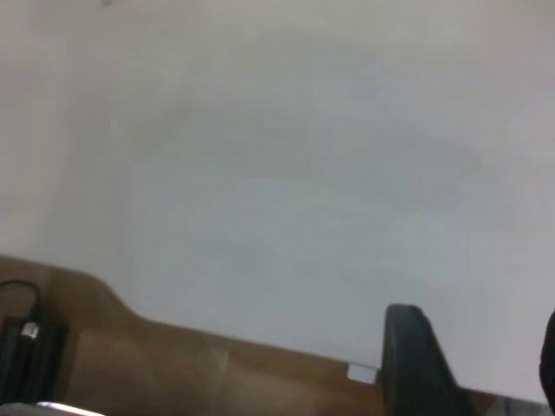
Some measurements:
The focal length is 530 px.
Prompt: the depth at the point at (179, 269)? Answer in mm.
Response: 413

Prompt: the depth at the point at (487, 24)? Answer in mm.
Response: 470

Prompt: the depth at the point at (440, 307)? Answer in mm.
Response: 400

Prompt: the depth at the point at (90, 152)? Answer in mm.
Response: 445

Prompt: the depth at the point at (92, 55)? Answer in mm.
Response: 473

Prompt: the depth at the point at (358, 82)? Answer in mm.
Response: 457

